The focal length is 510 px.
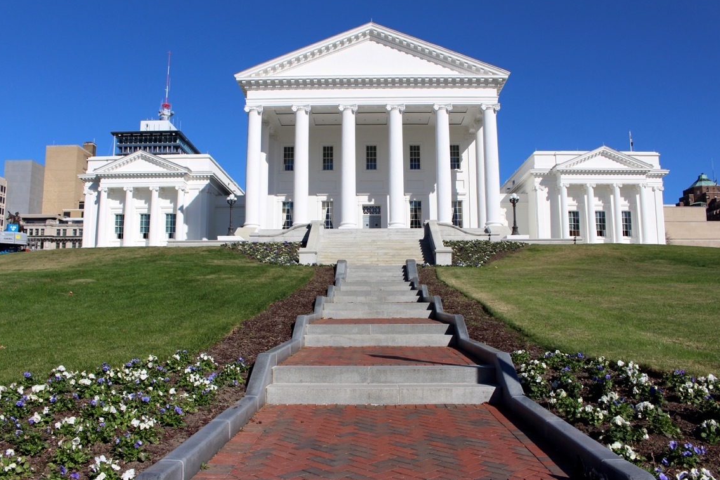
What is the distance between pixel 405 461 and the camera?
5.42 m

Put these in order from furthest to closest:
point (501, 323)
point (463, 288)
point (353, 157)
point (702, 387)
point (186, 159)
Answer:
point (186, 159) > point (353, 157) > point (463, 288) > point (501, 323) > point (702, 387)

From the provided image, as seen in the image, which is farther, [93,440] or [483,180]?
[483,180]

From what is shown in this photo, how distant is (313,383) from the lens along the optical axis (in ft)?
26.7

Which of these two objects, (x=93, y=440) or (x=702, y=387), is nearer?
(x=93, y=440)

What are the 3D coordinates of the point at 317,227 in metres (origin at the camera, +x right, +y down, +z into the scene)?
(-2.42, -0.72, 29.40)

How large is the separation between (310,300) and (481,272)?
332 inches

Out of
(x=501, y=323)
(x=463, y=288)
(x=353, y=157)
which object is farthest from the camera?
(x=353, y=157)

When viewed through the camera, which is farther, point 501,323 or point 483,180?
point 483,180

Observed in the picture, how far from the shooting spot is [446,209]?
35.1 m

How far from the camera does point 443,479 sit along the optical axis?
4.96 meters

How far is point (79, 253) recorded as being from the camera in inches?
1112

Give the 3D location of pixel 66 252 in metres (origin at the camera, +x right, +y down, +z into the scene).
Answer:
(-16.56, 0.69, 28.84)

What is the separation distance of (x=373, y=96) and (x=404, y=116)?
389 centimetres

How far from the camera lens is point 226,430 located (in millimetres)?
6030

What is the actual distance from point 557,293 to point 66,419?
498 inches

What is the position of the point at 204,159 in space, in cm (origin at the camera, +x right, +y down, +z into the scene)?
(-1427, -736, 4688)

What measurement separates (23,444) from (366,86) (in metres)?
34.0

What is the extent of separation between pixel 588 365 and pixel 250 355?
226 inches

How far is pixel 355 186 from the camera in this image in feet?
132

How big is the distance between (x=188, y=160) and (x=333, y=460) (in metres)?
46.1

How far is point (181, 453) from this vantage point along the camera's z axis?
5.05 m

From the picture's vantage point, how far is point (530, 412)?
21.6 ft
